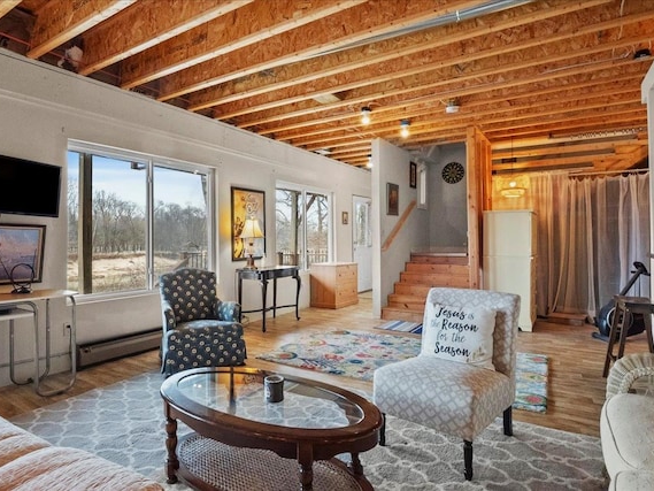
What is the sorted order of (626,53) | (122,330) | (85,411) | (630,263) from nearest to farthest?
(85,411) < (626,53) < (122,330) < (630,263)

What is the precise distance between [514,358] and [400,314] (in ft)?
11.9

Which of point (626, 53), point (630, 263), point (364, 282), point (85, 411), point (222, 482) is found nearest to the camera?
point (222, 482)

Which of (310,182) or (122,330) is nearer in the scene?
(122,330)

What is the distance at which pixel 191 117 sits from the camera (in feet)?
16.4

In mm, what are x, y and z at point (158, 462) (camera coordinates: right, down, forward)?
(-915, 1177, 2158)

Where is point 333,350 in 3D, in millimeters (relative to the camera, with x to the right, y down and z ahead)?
(75, 1146, 4371)

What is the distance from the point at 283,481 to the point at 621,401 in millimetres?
1556

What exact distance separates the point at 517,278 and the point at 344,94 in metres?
3.34

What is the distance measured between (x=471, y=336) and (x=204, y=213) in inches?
156

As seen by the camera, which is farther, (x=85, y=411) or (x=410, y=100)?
(x=410, y=100)

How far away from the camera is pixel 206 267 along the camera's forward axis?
5.35 metres

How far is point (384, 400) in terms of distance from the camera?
2281 mm

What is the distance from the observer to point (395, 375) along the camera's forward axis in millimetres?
2269

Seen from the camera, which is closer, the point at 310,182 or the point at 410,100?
the point at 410,100

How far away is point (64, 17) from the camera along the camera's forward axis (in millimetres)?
3067

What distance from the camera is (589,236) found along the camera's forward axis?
19.0 feet

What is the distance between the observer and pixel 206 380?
2.33 meters

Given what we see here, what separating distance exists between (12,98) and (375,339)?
429 centimetres

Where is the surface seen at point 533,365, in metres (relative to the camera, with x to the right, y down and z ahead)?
(1.99, 1.15, 3.84)

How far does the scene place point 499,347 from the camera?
7.98ft

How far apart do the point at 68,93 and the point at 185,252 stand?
2114 millimetres

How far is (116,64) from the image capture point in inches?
167
